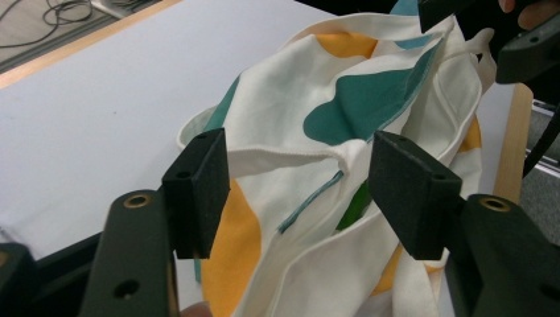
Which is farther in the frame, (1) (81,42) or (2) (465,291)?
(1) (81,42)

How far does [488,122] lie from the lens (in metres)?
0.343

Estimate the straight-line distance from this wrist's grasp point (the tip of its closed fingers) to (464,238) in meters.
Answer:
0.061

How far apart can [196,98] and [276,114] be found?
125mm

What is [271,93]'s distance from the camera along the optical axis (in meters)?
0.253

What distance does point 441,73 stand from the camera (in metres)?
0.235

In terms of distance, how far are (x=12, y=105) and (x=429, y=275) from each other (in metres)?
0.442

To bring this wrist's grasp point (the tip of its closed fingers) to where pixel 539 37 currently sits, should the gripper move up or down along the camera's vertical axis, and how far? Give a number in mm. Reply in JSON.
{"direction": "up", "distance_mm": 50}

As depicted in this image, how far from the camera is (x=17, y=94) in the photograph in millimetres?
320

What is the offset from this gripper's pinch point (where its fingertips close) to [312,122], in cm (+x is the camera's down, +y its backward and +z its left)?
(-3.0, -16.8, -2.6)

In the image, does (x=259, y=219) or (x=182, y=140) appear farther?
(x=182, y=140)

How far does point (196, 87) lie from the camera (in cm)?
34.4

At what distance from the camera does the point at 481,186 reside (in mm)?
286

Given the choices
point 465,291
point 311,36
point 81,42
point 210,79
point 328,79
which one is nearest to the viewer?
point 465,291

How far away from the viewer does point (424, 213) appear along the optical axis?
79 mm

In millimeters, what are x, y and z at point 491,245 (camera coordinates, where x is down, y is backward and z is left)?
(18, -59, -44)

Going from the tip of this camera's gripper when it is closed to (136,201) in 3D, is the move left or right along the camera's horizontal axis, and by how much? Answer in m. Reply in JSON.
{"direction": "left", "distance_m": 0.042}

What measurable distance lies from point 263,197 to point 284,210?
0.017 meters

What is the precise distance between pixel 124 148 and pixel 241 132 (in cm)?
14.4

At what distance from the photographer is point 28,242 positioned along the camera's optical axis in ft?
0.727

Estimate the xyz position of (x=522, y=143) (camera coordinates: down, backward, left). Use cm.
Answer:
(-1.9, -34.1, -29.0)

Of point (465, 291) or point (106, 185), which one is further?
point (106, 185)

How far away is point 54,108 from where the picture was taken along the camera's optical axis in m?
0.310

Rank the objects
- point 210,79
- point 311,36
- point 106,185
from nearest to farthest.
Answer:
point 106,185 → point 311,36 → point 210,79

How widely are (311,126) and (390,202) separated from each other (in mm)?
182

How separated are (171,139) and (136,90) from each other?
9.3cm

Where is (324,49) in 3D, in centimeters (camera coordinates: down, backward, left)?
(-11.5, -30.0, -4.6)
